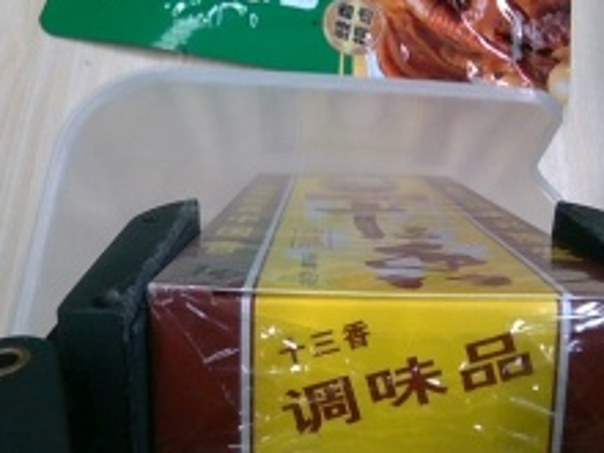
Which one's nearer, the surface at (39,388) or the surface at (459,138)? the surface at (39,388)
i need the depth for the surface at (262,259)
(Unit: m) 0.082 m
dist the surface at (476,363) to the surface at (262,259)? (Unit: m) 0.031 m
